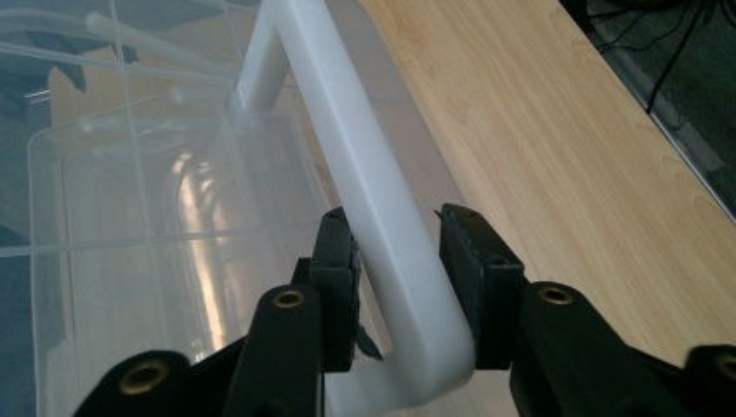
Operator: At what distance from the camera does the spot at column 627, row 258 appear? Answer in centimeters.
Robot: 34.0 cm
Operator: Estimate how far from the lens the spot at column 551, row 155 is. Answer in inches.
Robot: 14.9 in
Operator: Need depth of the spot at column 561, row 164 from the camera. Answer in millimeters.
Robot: 375 mm
